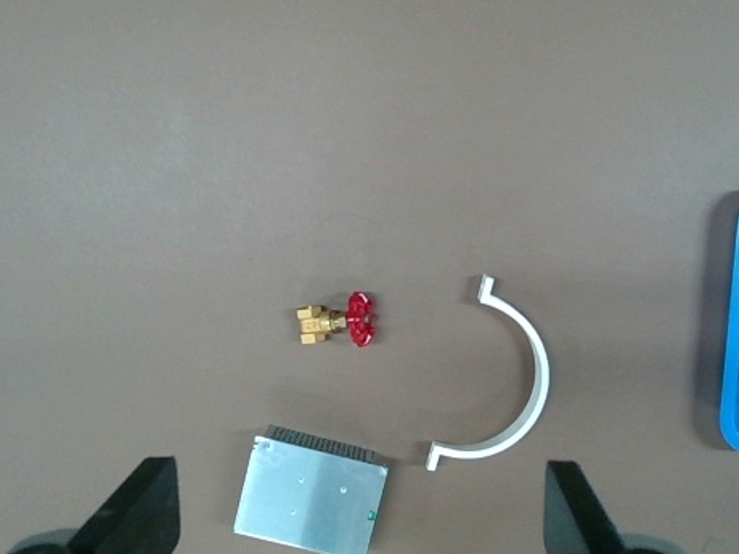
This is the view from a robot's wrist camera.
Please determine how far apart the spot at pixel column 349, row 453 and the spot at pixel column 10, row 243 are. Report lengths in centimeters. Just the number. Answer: 39.4
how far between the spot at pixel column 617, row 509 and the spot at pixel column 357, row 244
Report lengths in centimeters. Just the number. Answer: 38.2
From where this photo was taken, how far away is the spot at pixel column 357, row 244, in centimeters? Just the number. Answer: 61.8
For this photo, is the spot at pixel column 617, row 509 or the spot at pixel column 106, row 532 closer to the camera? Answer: spot at pixel column 106, row 532
